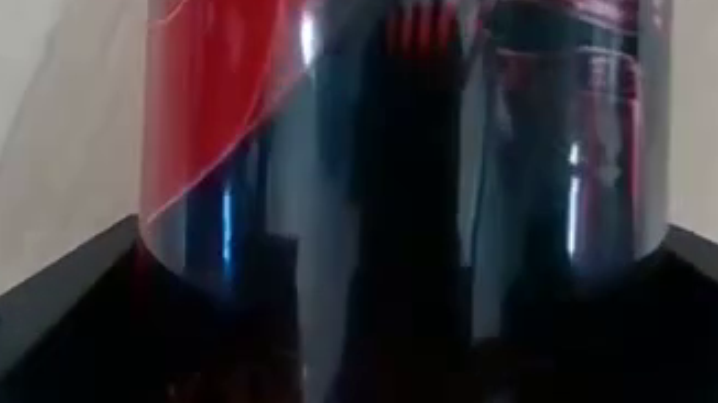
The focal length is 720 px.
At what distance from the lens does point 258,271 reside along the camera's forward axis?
0.239ft

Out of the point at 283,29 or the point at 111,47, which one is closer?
the point at 283,29

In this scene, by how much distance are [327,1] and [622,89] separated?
32 mm

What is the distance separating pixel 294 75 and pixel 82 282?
36 mm

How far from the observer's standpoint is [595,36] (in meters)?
0.072

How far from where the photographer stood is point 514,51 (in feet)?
0.231

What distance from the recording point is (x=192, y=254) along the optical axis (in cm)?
7.5

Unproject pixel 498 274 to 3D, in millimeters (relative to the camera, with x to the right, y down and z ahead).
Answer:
(13, 7, 72)

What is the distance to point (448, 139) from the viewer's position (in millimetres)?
70

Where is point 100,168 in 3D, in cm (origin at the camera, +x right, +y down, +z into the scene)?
(-4.5, -0.6, 12.3)

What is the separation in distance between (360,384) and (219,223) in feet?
0.069

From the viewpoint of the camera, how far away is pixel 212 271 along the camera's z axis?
74mm

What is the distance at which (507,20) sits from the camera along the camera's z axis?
0.070m

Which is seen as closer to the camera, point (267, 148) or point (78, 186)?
point (267, 148)

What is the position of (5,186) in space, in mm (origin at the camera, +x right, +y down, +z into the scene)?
(-62, -3, 122)

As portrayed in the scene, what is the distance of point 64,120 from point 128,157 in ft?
0.043

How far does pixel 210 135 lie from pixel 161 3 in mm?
19

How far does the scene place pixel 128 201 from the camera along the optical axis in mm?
124

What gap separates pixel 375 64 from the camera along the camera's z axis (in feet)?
0.227

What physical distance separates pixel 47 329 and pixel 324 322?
2.8cm

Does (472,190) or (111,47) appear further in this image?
(111,47)
